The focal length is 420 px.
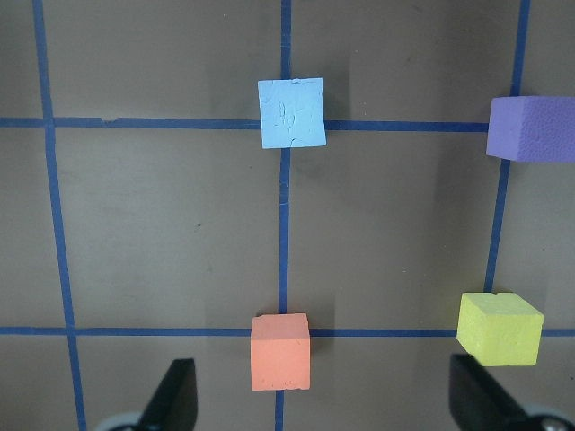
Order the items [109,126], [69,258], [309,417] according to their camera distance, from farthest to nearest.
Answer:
[309,417] > [69,258] > [109,126]

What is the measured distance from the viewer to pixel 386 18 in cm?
41.5

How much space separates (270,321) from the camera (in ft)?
1.522

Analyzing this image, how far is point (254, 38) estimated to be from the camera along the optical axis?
41.6 cm

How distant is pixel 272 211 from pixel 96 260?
0.669ft

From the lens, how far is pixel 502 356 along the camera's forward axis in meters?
0.430

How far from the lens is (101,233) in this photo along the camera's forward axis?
0.458 m

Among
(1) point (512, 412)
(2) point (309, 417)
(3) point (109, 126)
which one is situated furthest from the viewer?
(2) point (309, 417)

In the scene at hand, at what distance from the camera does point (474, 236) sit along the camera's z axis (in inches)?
18.42

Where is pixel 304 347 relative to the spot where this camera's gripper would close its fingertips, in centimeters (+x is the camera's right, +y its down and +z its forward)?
(0.3, 7.7, 26.7)

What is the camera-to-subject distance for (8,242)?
0.458 meters

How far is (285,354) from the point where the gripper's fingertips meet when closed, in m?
0.281

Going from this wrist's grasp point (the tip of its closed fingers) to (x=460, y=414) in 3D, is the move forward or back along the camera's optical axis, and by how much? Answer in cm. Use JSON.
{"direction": "back", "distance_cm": 2.4}

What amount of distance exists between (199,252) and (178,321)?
0.088 m

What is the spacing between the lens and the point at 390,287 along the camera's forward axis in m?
0.480

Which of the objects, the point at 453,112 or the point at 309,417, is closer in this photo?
the point at 453,112

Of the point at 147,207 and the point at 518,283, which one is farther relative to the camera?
the point at 518,283

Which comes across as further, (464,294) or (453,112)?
(464,294)

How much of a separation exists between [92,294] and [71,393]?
136 mm

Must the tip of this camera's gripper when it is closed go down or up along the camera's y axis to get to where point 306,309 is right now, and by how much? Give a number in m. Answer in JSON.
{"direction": "down", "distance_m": 0.051}

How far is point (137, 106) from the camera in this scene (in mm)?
428

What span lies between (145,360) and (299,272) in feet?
0.697

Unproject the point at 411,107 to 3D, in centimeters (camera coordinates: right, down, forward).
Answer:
(12.6, -11.3, 43.5)

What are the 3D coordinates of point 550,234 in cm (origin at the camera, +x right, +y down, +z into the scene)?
(29.4, 2.2, 46.9)

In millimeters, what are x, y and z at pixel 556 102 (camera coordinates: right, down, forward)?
(242, -102, 376)

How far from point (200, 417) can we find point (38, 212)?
1.004ft

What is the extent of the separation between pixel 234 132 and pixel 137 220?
144mm
